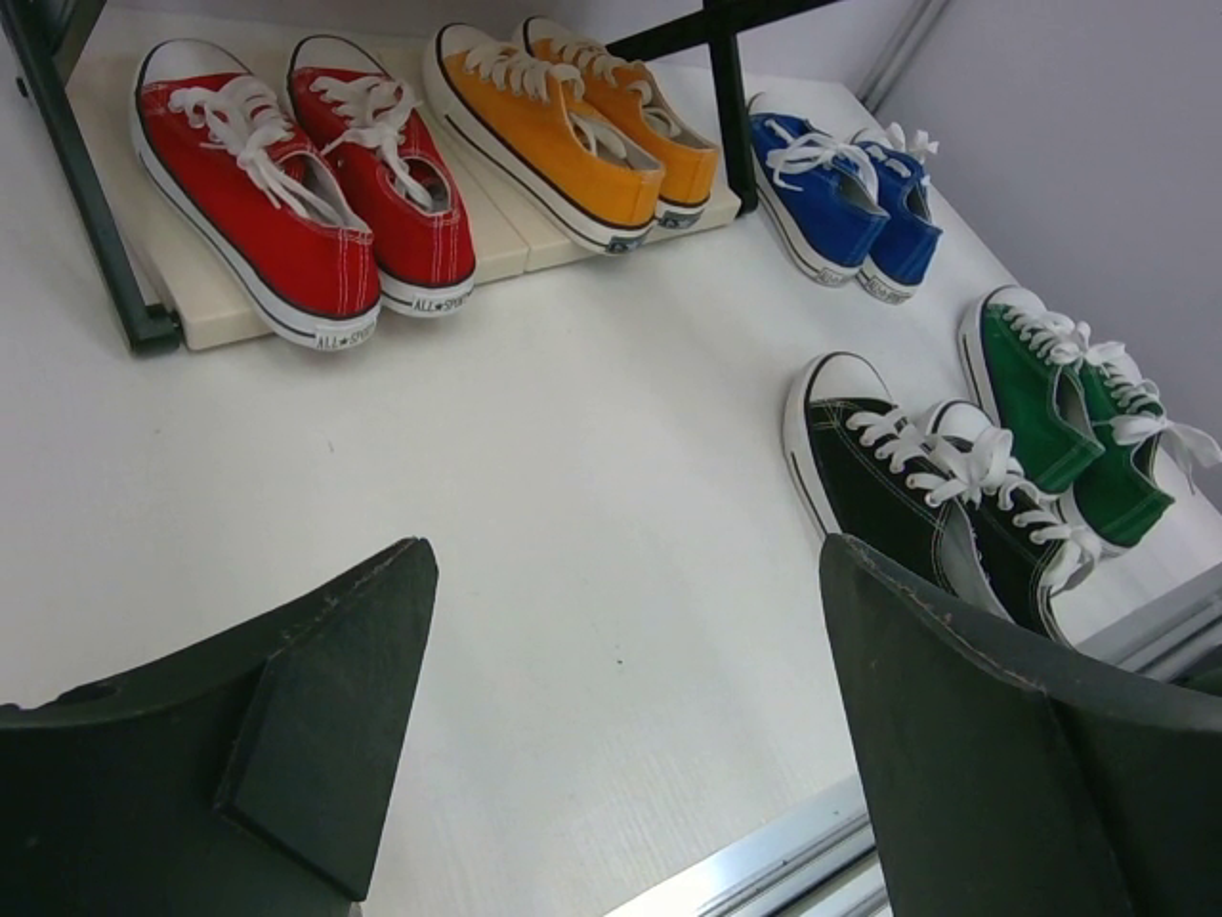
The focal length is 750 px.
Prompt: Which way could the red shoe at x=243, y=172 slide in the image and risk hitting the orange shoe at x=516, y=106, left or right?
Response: Right.

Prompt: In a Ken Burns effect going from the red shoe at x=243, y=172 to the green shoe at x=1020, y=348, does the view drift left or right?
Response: Right.

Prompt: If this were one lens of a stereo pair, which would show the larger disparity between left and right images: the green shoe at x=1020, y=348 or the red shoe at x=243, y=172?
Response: The red shoe.

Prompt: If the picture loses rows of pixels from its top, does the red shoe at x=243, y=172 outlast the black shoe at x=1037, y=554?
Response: No.

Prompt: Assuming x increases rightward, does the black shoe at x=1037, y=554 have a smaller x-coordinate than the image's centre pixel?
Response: No.

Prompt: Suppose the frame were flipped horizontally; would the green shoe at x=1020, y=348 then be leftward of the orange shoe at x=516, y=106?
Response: Yes.

